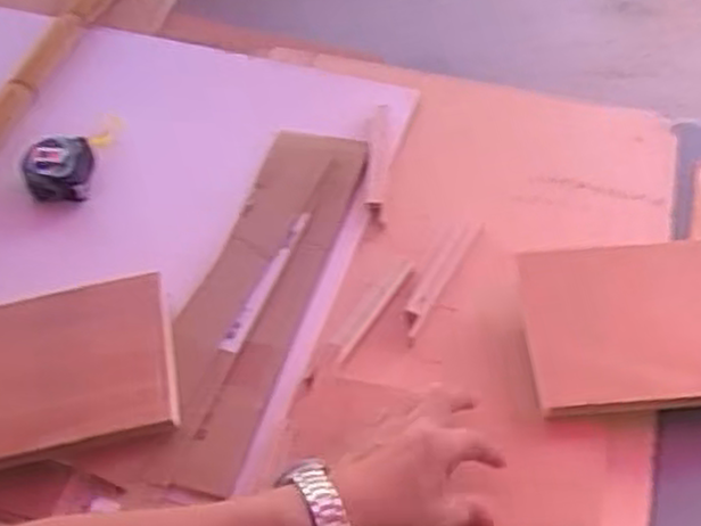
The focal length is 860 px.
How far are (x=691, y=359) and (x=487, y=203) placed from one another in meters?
0.23

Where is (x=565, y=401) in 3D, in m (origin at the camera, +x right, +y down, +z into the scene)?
(0.167, 0.107, 0.665)

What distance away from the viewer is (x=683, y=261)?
0.73 m

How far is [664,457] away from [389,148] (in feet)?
1.27

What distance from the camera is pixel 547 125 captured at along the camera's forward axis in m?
0.87

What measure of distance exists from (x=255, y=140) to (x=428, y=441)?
0.47 m

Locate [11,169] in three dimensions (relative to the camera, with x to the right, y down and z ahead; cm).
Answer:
(-31.0, -8.6, 78.5)

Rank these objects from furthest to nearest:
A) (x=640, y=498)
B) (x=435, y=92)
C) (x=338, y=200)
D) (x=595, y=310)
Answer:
(x=435, y=92) → (x=338, y=200) → (x=595, y=310) → (x=640, y=498)

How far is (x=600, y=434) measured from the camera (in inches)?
25.80

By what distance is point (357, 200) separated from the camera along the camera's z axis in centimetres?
79.8

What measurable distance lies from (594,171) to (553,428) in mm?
286

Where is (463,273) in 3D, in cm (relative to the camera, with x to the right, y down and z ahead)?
(9.9, 0.9, 74.5)

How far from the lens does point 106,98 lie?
93.0 centimetres

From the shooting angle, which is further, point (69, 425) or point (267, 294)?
point (267, 294)

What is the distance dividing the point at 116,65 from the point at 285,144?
234mm

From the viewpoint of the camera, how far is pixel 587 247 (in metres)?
0.74

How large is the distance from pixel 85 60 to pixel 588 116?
21.12 inches

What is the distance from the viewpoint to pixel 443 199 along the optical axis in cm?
80.7

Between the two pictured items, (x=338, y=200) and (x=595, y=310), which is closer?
(x=595, y=310)

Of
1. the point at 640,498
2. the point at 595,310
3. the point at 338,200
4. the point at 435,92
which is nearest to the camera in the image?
the point at 640,498

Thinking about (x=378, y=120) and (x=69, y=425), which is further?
(x=378, y=120)

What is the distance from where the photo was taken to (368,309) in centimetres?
73.6

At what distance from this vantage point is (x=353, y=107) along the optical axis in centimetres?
90.2
